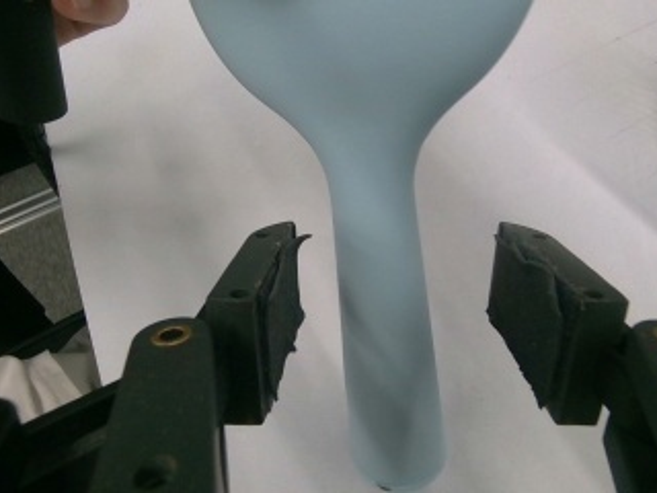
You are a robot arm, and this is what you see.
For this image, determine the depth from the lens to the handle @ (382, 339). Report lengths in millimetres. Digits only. 96
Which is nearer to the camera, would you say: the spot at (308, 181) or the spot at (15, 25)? spot at (15, 25)
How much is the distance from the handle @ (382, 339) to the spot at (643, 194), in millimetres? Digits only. 183
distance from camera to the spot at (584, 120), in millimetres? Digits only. 235
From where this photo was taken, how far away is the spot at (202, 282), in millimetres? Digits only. 213
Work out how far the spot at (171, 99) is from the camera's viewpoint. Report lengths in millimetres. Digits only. 289
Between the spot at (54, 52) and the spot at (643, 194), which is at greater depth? spot at (643, 194)
